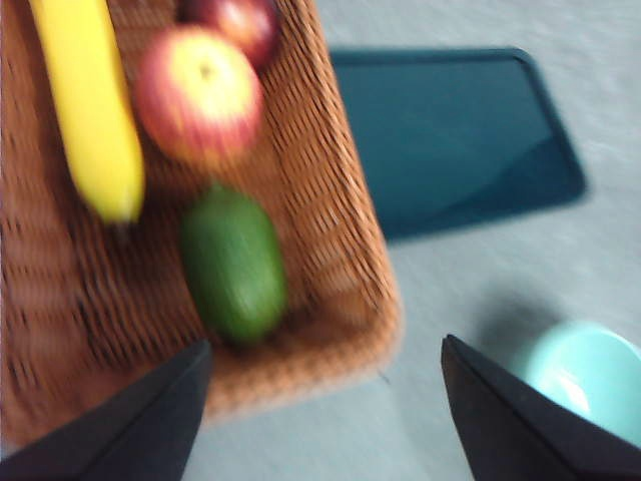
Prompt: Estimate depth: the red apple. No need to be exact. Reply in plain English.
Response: It's roughly 24 centimetres from the lens.

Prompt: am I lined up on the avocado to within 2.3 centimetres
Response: No

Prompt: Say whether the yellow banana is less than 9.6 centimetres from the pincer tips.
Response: No

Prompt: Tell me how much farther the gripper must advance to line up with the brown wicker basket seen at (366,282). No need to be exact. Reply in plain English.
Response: About 13 centimetres, forward only.

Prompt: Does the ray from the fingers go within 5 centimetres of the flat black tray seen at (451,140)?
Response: No

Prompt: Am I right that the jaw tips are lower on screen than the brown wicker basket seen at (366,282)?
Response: Yes.

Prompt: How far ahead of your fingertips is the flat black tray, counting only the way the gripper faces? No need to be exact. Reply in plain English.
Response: 29 centimetres along the approach axis.

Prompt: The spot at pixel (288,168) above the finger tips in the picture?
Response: Yes.

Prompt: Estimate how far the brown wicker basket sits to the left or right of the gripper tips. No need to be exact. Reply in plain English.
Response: My estimate is 2 centimetres right.

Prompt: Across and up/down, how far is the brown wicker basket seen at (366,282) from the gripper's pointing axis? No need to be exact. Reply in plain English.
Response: Move 2 centimetres right and 4 centimetres down.

